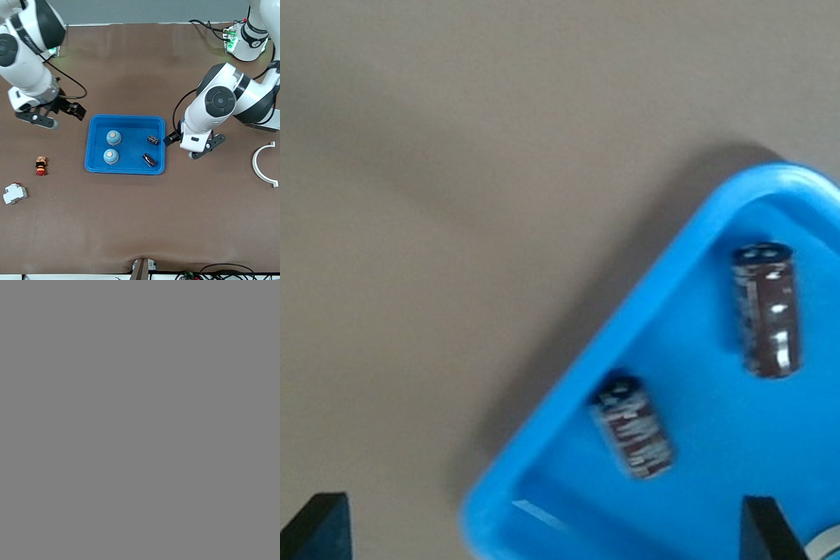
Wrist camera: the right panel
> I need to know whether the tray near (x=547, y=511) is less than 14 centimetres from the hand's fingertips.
no
